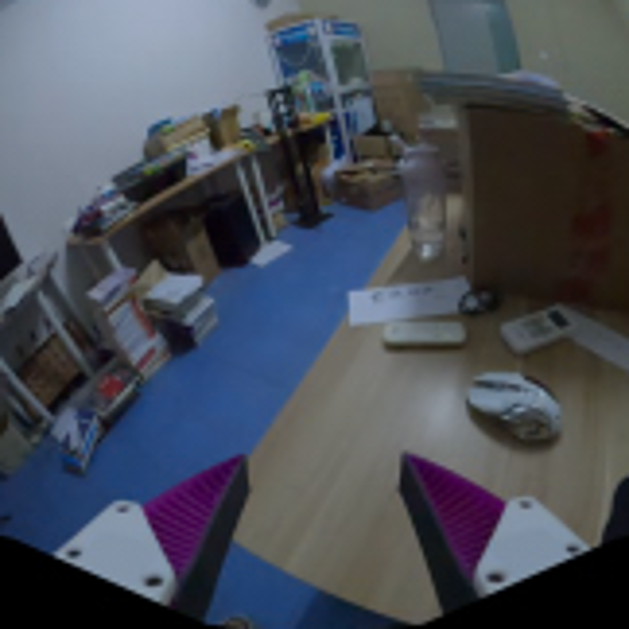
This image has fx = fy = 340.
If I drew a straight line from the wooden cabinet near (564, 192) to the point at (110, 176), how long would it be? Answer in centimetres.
The distance is about 240.5 cm.

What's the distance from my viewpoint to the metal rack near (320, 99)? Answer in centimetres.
Roughly 292.2 cm from the viewpoint.

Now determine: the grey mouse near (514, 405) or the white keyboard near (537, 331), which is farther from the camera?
Probably the white keyboard.

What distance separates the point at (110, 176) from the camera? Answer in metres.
That's 1.848 m.

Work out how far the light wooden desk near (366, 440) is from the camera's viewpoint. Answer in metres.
Looks like 0.371 m.

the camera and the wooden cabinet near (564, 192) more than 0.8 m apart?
nope

